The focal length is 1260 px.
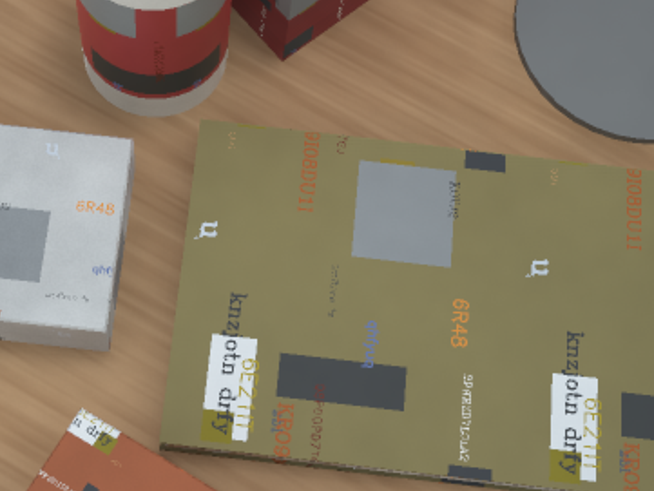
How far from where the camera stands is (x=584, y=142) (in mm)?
517

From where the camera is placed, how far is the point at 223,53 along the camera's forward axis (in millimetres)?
492

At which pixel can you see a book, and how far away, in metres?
(432, 316), 0.469 metres

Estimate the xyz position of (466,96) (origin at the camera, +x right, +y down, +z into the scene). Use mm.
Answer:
(56, -59, 518)

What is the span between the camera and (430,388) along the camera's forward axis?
1.504 ft

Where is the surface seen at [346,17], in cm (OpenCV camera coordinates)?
(0.8, -9.3, 52.6)

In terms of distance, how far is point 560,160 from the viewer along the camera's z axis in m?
0.500

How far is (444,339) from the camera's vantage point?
46.6cm

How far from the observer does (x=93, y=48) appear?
47.0 centimetres

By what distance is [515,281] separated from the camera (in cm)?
47.7

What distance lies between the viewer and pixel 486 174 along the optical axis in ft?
1.616
